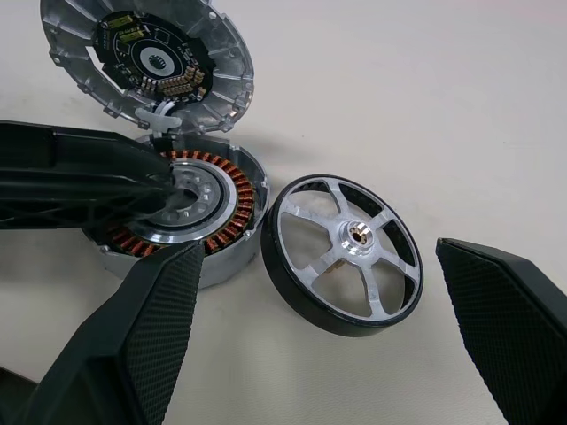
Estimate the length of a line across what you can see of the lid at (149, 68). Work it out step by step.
Actual span ≈ 9.2 cm
Edge pixels: (63, 68), (252, 68)
Span in the image = 252 - 63 = 189 px
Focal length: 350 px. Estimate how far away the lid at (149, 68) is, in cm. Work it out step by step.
Depth = focal length * actual span / span in the image = 350 * 9.2 / 189 = 17.0 cm
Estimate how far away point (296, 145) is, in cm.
23.5
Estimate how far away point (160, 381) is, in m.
0.069
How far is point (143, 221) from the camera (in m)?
0.166
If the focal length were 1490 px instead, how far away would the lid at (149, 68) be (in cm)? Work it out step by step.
Depth = focal length * actual span / span in the image = 1490 * 9.2 / 189 = 72.5 cm
